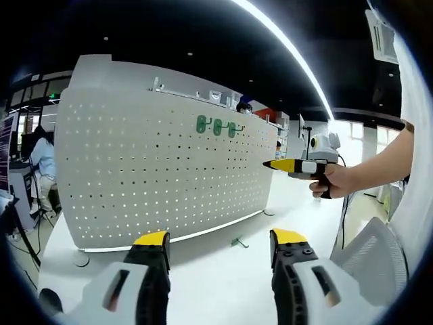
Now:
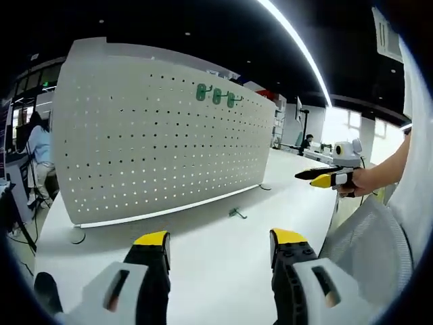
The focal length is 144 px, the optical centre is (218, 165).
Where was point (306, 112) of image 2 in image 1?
[309, 129]
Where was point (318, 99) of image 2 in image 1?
[320, 113]
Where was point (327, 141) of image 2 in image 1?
hidden
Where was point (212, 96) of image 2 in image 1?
[212, 128]
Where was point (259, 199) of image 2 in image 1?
[262, 225]
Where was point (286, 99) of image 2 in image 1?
[289, 116]
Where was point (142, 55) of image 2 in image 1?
[146, 75]
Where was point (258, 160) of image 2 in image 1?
[261, 186]
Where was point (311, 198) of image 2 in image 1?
[315, 219]
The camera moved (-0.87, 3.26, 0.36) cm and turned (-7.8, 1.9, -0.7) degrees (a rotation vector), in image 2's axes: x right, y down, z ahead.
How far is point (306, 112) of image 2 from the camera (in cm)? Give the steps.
Match in image 1: (309, 129)
Lens distortion: too large to triangulate
Depth ≈ 185.9 cm
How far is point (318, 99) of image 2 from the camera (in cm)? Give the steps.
Match in image 1: (320, 113)
Lens distortion: too large to triangulate
Depth ≈ 403.7 cm
